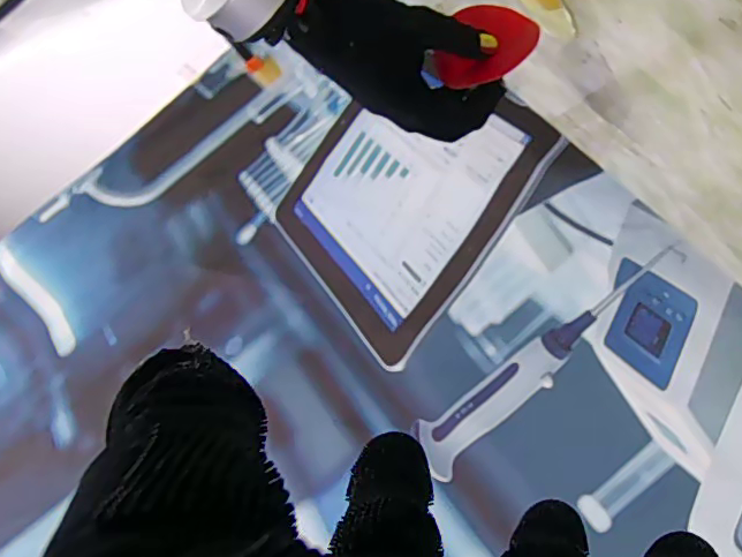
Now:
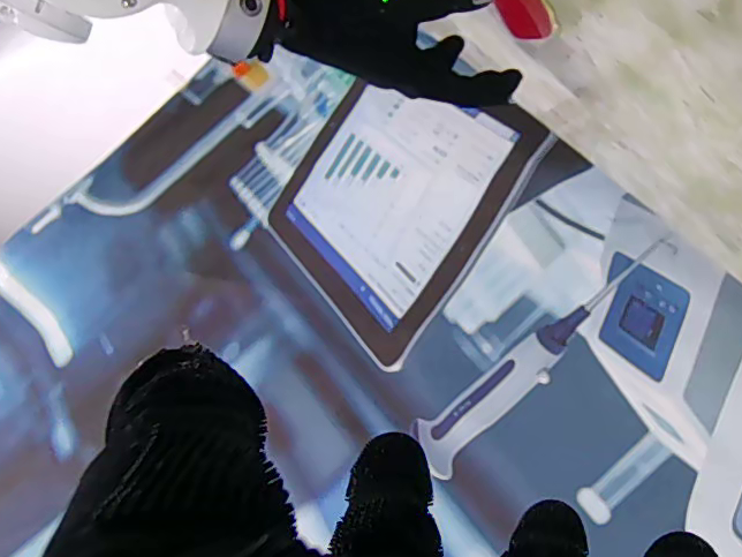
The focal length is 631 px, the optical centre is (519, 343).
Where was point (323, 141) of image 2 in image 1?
[333, 138]
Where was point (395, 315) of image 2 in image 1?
[400, 314]
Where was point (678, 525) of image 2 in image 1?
[679, 528]
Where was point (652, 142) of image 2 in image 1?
[666, 149]
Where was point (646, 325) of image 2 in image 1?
[653, 333]
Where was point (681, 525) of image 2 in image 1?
[682, 528]
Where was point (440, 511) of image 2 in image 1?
[440, 512]
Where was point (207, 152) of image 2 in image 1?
[217, 146]
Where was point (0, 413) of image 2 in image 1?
[2, 400]
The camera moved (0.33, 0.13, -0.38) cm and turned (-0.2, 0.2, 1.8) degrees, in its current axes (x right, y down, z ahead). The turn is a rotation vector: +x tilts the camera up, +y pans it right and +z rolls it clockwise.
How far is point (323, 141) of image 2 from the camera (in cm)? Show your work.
In image 1: (333, 138)
Lens distortion: small
Corrected for the turn = (333, 138) rotated by (0.2, -0.2, -1.8) degrees = (324, 141)
Disparity in x = 324 - 323 = 1 px, too small to triangulate
Depth ≈ 101.5 cm
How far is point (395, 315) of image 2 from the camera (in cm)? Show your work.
In image 1: (400, 314)
Lens distortion: small
Corrected for the turn = (400, 314) rotated by (0.2, -0.2, -1.8) degrees = (397, 316)
Disparity in x = 397 - 395 = 2 px, too small to triangulate
Depth ≈ 83.5 cm
